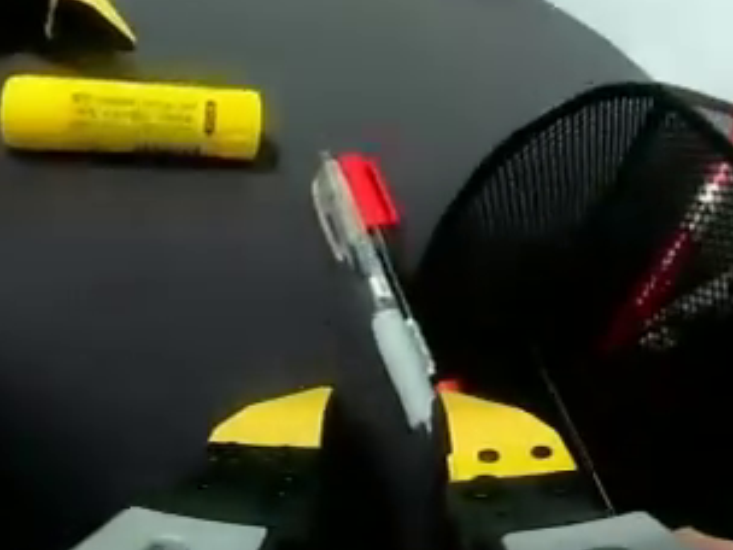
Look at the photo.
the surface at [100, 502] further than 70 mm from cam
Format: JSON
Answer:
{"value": true}
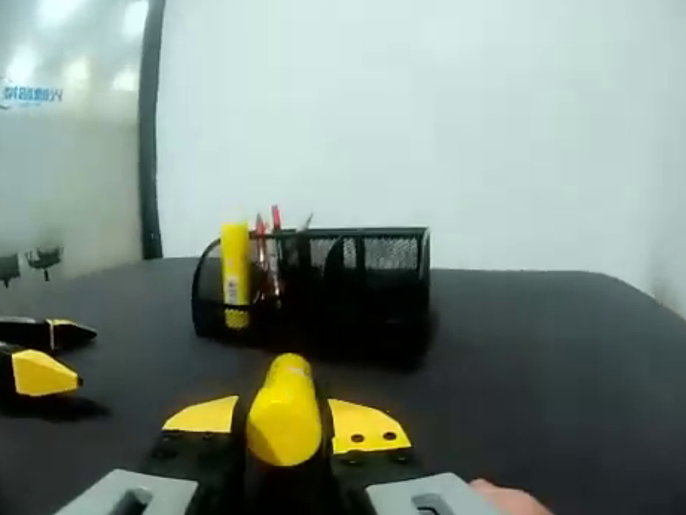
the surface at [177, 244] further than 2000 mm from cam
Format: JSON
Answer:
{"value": false}
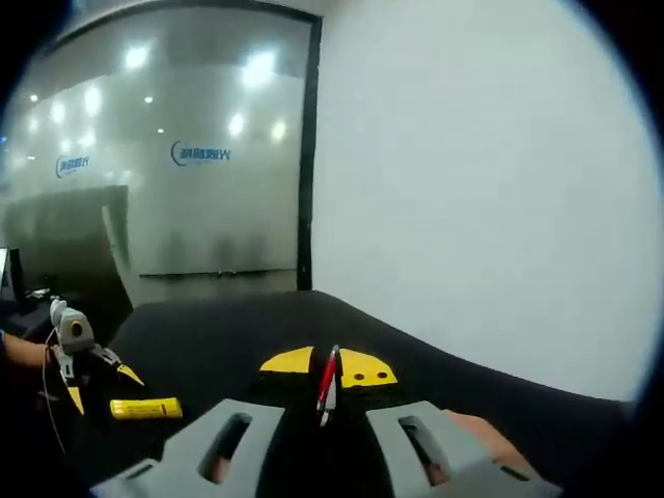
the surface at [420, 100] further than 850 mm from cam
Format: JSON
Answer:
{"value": false}
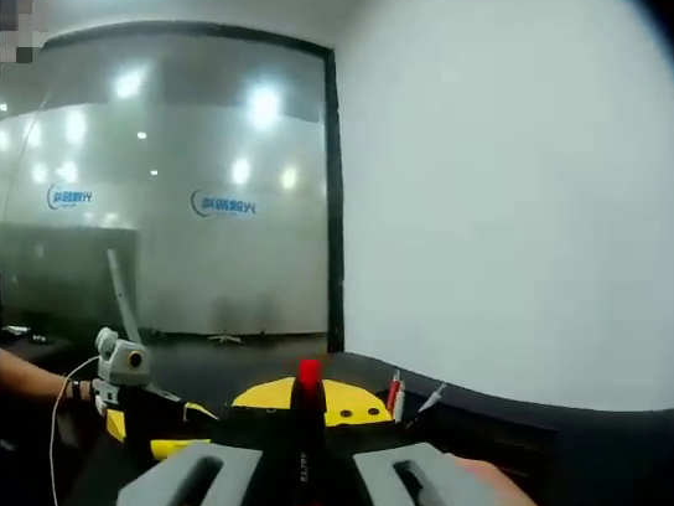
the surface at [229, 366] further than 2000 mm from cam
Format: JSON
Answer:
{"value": false}
